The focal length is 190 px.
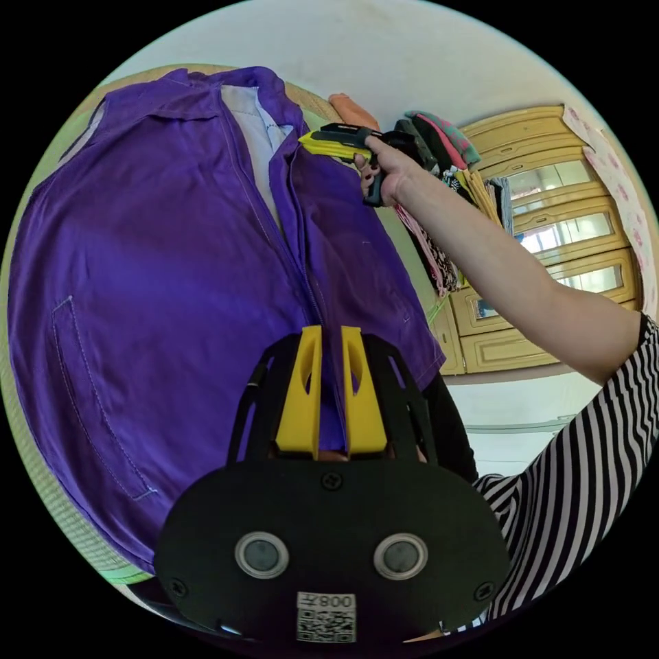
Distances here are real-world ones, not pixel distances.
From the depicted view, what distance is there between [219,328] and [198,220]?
12.3 centimetres

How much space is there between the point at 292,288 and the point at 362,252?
8.01 inches

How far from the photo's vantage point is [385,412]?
7.3cm

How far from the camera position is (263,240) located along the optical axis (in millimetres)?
193

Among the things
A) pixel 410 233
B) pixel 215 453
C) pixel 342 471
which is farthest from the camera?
pixel 410 233

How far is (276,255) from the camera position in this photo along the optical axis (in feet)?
0.644

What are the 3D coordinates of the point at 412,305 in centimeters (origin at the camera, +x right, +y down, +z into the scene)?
(18.1, -7.0, 41.4)

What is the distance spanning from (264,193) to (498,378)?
6.956ft

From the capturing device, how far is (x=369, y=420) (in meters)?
0.070

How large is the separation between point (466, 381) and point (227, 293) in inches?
80.77

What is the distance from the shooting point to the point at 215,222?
0.165 metres

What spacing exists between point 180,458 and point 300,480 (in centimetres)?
15.1

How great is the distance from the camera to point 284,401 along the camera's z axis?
7.7 cm

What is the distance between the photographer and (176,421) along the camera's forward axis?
120mm

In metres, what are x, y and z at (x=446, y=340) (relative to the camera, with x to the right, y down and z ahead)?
(1.052, 0.045, 1.612)

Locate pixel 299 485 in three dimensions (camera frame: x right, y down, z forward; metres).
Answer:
(-0.010, 0.043, 0.045)

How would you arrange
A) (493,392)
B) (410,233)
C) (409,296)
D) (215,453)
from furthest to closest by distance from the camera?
(493,392) > (410,233) > (409,296) > (215,453)

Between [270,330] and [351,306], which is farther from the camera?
[351,306]

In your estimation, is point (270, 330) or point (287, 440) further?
point (270, 330)

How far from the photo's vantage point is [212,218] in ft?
0.538

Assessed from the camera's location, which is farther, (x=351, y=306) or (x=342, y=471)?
(x=351, y=306)

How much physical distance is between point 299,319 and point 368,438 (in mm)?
155

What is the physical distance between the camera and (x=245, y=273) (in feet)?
0.575
